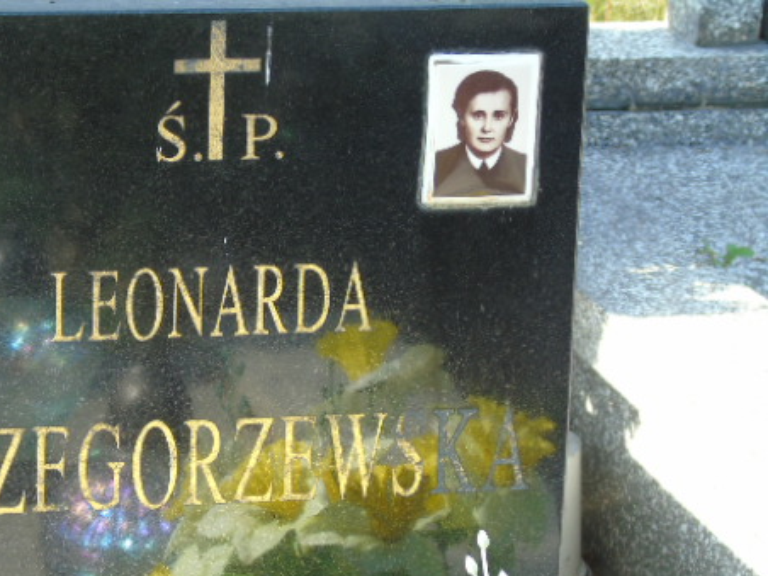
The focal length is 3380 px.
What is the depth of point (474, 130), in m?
2.505
